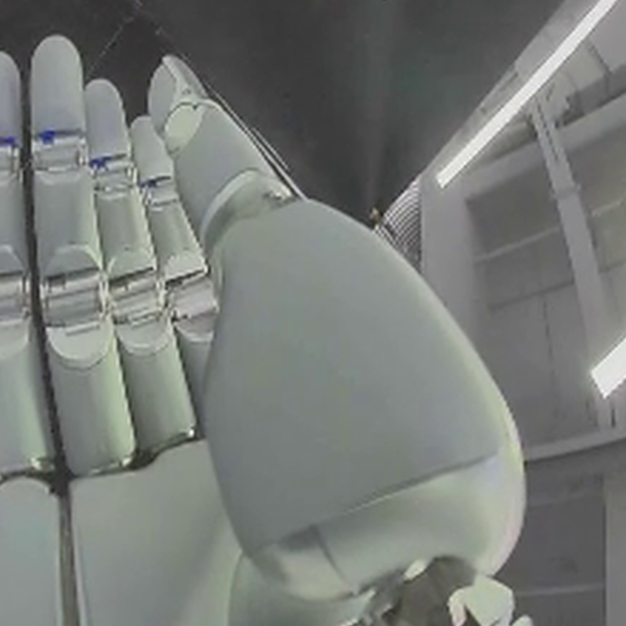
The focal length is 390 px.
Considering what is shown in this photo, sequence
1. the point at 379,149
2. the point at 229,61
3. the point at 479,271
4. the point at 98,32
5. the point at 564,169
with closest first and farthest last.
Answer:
the point at 98,32 → the point at 229,61 → the point at 379,149 → the point at 564,169 → the point at 479,271

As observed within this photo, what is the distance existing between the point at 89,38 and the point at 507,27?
1255 mm

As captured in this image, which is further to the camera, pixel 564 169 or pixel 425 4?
pixel 564 169

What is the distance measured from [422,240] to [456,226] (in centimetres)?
78.8

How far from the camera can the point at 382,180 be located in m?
1.292

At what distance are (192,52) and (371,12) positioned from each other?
1.672ft

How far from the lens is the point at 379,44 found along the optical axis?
991 mm

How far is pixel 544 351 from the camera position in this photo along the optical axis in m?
2.471

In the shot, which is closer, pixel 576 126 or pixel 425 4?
pixel 425 4

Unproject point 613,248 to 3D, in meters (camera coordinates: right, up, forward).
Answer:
(2.132, 0.239, 2.278)

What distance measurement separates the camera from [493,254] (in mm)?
2868

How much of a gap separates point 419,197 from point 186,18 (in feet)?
5.363

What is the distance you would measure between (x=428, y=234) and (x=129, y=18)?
5.939ft

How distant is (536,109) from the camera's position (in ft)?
8.186

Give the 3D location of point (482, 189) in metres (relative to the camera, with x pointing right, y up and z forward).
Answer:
(1.469, 0.789, 3.070)

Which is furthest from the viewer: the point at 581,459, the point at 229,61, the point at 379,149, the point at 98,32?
the point at 581,459

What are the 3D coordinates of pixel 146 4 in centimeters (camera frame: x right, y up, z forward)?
(-39.7, 58.2, 73.0)

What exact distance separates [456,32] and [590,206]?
6.796 ft

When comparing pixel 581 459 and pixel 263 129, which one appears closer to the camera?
pixel 263 129

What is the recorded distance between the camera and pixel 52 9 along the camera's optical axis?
1.846 ft

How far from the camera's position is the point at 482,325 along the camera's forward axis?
2.769 meters

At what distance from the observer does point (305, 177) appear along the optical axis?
1.177 metres

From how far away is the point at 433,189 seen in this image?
7.819 ft
